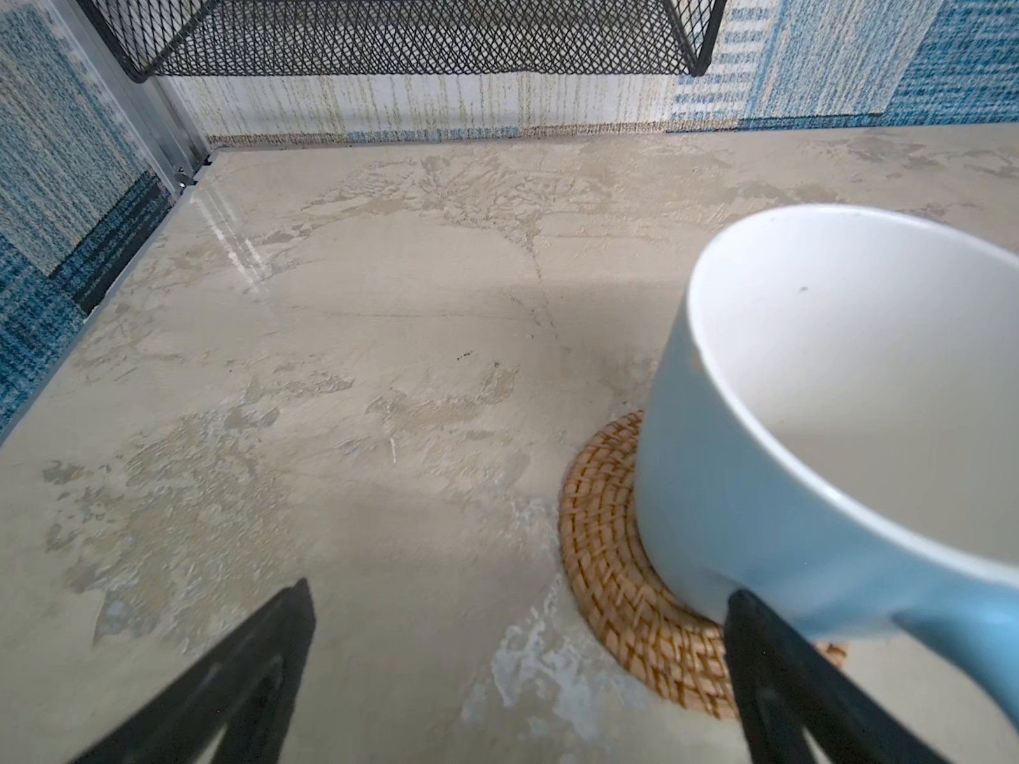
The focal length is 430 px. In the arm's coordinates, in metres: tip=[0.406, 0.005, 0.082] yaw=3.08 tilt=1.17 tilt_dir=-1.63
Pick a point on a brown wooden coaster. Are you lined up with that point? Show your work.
Brown wooden coaster: pixel (665, 643)
Spot straight below the gripper: (525, 662)
Error right in the image ≈ 0.046 m
Error up in the image ≈ 0.004 m
Image right, in the arm's axes = (cos(yaw), sin(yaw)) = (cos(3.08), sin(3.08)) = (-0.998, 0.062)
Image up, in the arm's axes = (-sin(yaw), cos(yaw)) = (-0.062, -0.998)
Move = error right · image right + error up · image up = 0.046 · (-0.998, 0.062) + 0.004 · (-0.062, -0.998) = (-0.046, -0.001) m
New position = tip + move = (0.406, 0.005) + (-0.046, -0.001) = (0.360, 0.004) m
Length of the move = √((-0.046)² + (-0.001)²) = 0.046 m
Lined up (within 0.02 m)? 0.046 ≥ 0.02, so no
